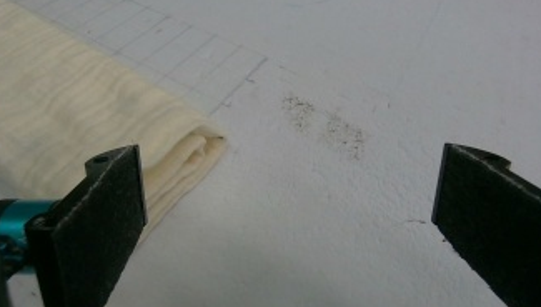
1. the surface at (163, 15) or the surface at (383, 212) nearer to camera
The closer one is the surface at (383, 212).
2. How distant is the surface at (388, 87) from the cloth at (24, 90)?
My estimate is 19.1 centimeters.
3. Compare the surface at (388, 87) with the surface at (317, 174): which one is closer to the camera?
I'd say the surface at (317, 174).
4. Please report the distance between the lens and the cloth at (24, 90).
Approximately 16.5 centimeters.
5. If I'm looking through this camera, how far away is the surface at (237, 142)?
Maybe 17.7 centimeters.
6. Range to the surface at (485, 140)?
19.1 centimeters or so.
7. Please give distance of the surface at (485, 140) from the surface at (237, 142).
12.7 centimeters
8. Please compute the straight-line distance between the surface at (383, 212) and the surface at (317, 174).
Close to 3.3 centimeters.
